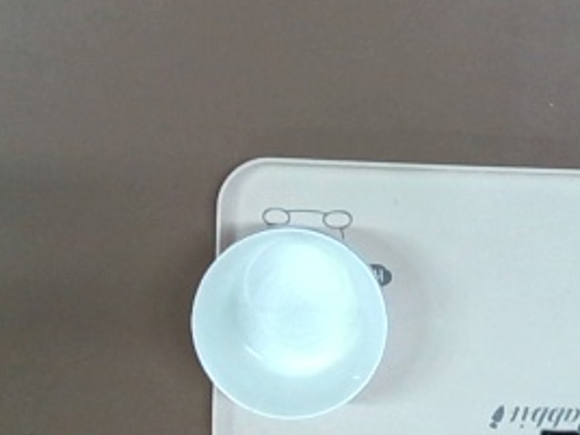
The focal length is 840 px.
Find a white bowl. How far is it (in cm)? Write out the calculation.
Location: (288, 317)
Edge pixels: (191, 322), (386, 322)
Span in pixels = 386 - 191 = 195 px
True span ≈ 12.0 cm
Depth = focal length · true span / span in pixels = 840 · 12.0 / 195 = 51.7 cm
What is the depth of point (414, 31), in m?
0.553
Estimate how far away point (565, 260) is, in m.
0.563
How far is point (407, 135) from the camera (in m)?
0.559
